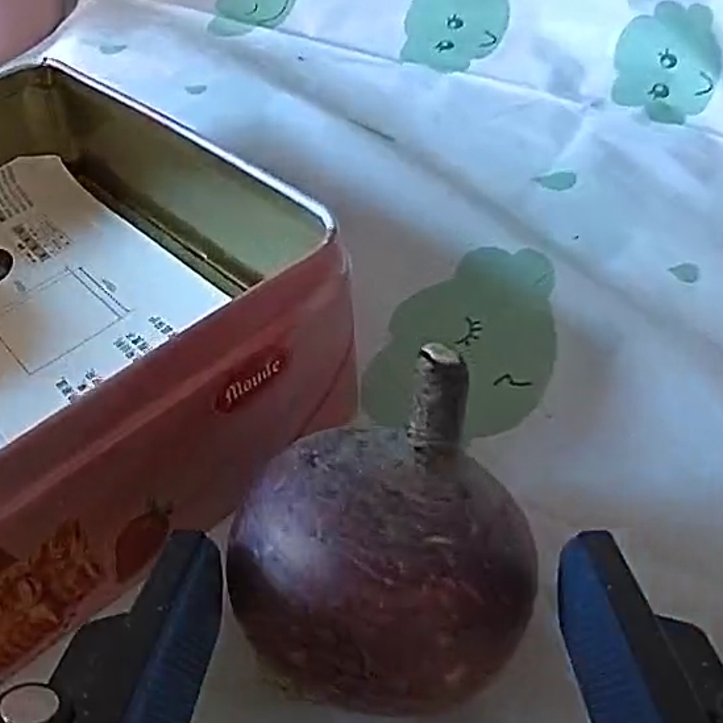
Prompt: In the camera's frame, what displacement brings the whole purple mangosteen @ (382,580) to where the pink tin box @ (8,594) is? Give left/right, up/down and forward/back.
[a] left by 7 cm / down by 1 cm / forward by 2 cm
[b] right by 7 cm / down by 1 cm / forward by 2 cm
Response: a

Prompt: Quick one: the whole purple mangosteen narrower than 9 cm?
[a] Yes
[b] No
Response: a

